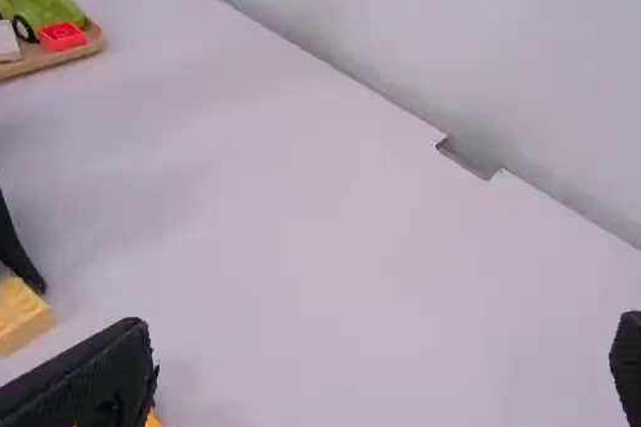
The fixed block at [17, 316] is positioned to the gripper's left.
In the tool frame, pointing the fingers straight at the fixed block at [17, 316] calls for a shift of 212 millimeters left and 128 millimeters down.
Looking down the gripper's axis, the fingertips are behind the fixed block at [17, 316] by 141 millimeters.
